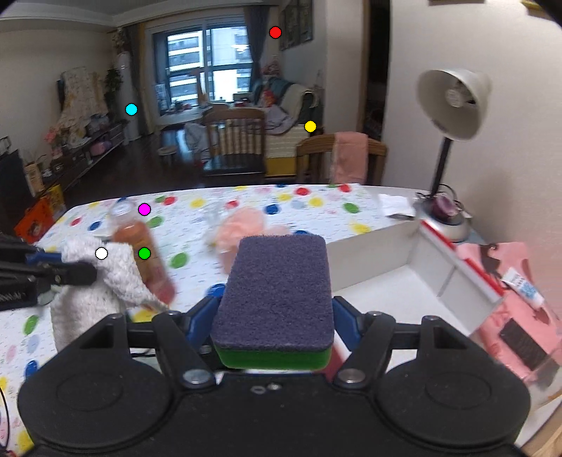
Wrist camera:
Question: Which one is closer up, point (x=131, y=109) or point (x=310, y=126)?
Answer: point (x=310, y=126)

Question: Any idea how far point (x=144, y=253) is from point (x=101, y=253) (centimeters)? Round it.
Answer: 17 cm

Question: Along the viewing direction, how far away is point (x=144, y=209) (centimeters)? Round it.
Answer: 65 cm

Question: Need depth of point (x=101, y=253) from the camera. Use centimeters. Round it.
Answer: 16 cm

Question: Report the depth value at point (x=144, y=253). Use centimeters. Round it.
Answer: 33 cm

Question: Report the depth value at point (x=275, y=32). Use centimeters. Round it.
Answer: 344 cm

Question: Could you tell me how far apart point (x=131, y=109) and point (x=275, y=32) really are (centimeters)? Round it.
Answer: 282 cm

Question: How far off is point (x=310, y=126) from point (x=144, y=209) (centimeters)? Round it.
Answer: 168 cm

